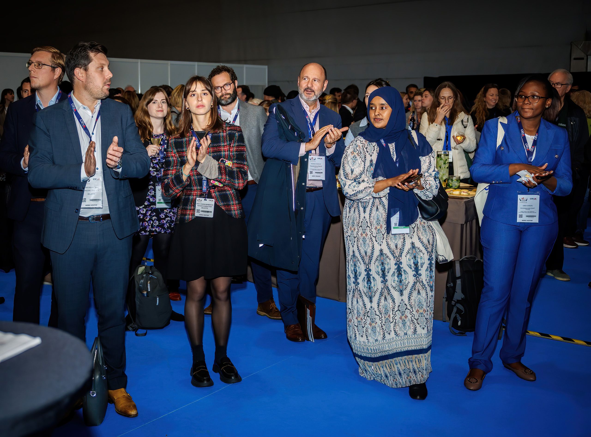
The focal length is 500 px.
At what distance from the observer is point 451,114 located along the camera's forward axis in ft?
14.9

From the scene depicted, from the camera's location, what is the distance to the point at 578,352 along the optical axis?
3.29 m

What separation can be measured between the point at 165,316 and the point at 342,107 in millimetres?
5030

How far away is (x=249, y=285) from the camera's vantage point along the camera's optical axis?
15.4ft

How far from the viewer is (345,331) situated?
3658 millimetres

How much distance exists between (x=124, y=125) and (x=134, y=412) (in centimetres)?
143

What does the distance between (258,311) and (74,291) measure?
5.99 ft

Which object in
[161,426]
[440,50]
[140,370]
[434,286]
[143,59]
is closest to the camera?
[161,426]

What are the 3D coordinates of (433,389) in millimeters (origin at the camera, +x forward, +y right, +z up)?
(2820, 783, -967)

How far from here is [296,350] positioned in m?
3.34

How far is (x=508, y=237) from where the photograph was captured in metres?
2.71

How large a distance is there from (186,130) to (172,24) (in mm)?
14290

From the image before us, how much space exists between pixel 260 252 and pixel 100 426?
1.38 meters

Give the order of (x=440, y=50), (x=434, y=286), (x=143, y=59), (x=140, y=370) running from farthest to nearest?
1. (x=143, y=59)
2. (x=440, y=50)
3. (x=434, y=286)
4. (x=140, y=370)

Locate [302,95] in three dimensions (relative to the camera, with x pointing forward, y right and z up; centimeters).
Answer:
(338, 4, 83)

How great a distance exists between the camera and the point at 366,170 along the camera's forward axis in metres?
2.76

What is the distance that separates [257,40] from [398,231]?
1221cm

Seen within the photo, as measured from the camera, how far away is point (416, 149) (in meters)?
2.79

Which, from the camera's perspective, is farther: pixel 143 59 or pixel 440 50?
pixel 143 59

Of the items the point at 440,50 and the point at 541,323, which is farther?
the point at 440,50

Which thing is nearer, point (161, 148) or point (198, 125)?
point (198, 125)

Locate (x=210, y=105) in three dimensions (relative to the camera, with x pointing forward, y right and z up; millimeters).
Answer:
(2744, -466, 624)

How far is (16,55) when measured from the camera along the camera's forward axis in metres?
8.82
